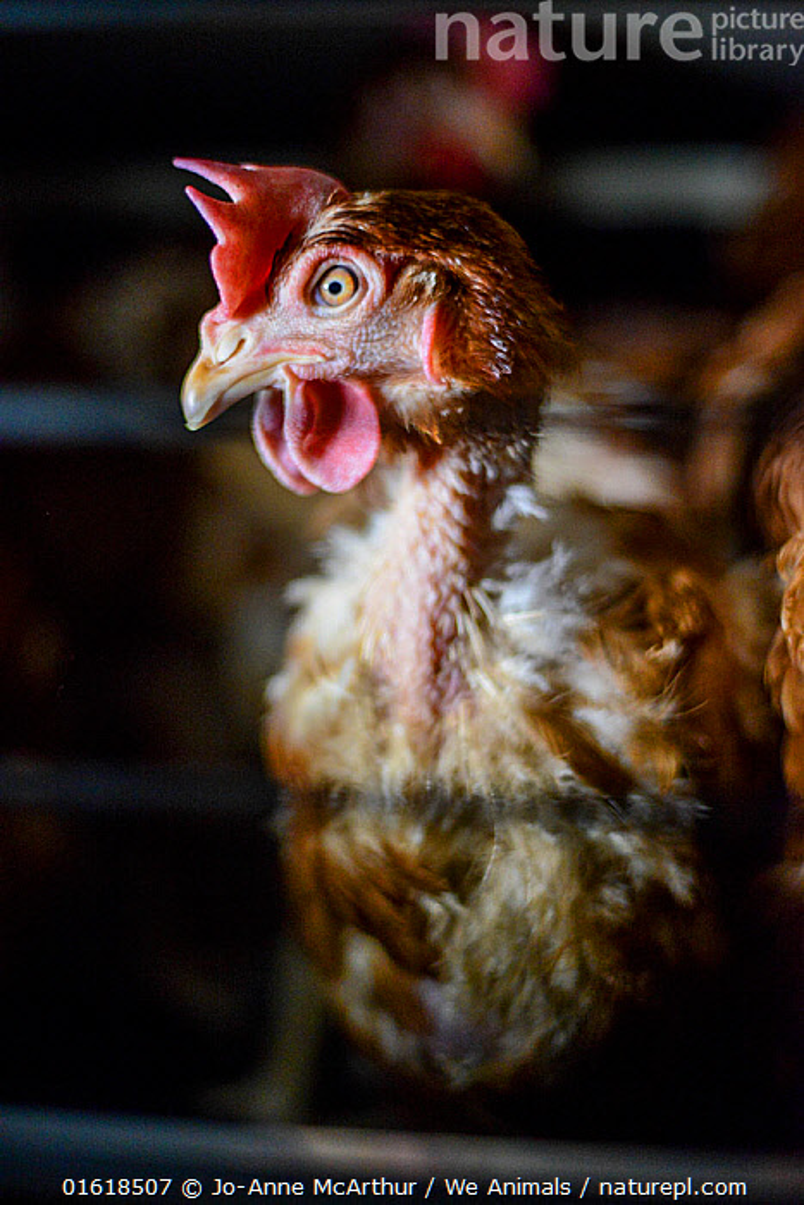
### please estimate depth for the chicken hen at pixel (467, 642)
25.5 cm

